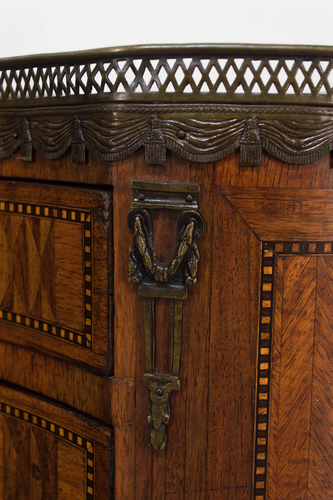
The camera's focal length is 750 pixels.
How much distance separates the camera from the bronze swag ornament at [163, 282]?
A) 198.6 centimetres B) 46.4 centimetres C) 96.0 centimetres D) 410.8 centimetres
B

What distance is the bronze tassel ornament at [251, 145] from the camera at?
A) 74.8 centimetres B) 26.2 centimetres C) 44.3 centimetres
C

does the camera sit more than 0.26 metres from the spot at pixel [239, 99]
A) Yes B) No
A

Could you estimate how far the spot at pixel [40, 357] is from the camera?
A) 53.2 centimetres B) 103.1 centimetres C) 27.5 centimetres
A

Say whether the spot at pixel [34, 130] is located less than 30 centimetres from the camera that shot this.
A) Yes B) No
B

